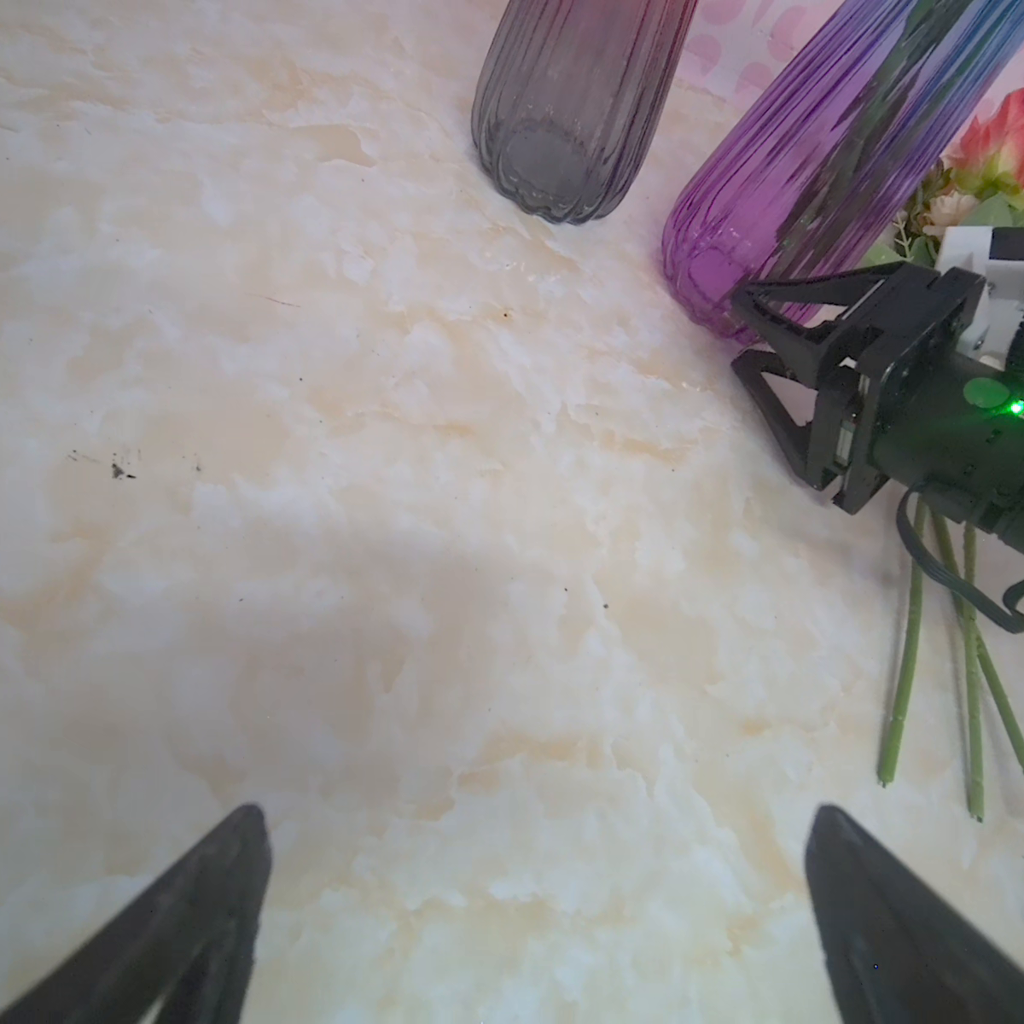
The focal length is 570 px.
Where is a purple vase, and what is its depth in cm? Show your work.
Location: (823, 158)
Endpoints: (777, 77), (913, 190)
Size in pixels = sqrt((913 - 777)**2 + (190 - 77)**2) = 177 px
Actual size ~ 8.4 cm
Depth = focal length * actual size / size in pixels = 570 * 8.4 / 177 = 27.1 cm
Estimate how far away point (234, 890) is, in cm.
8.3
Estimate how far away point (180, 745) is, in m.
0.181
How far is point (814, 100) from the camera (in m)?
0.268
